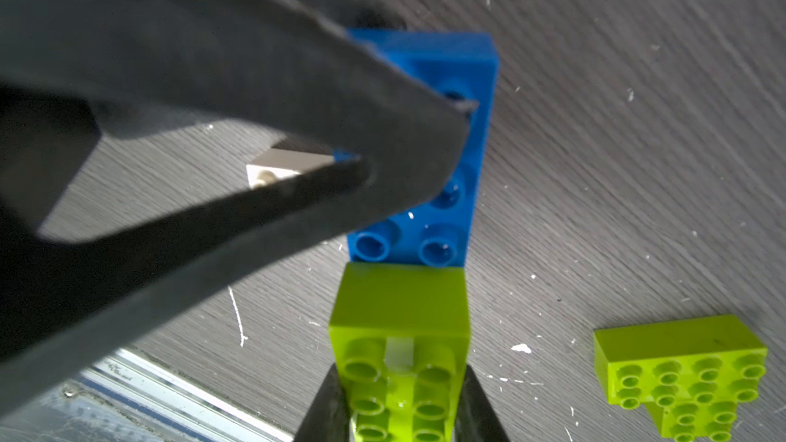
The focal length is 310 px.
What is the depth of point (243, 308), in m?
0.182
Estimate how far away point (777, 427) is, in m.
0.180
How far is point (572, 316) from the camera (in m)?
0.158
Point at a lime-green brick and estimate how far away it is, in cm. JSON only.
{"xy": [687, 368], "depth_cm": 14.1}
